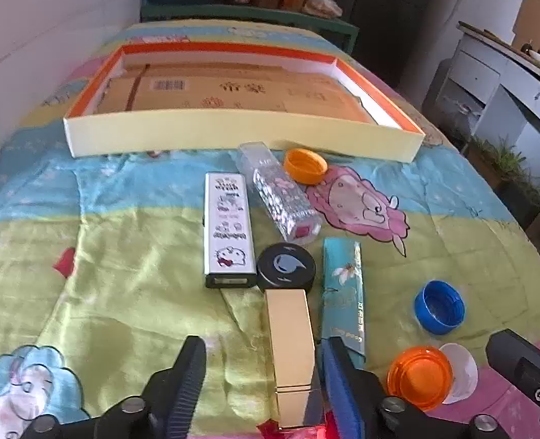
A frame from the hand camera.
Question: So is point 173,432 further from the camera than 3 cm, would you say?
Answer: Yep

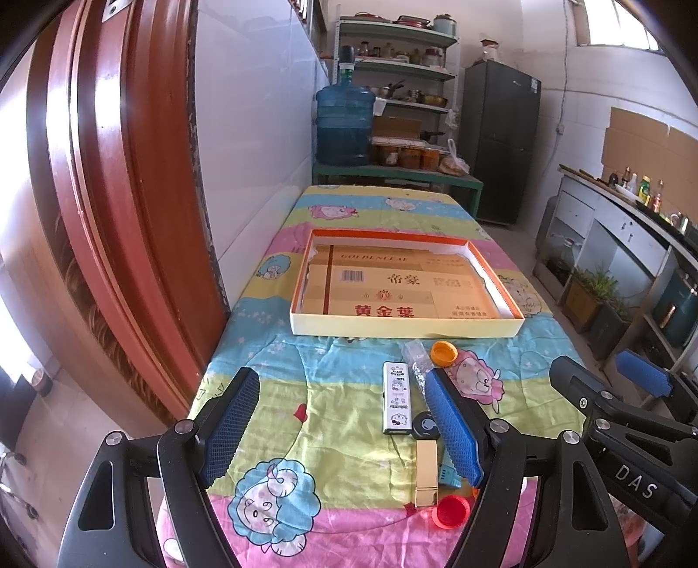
Question: So is point 285,428 further from the camera than 50 cm, would you say?
Answer: Nope

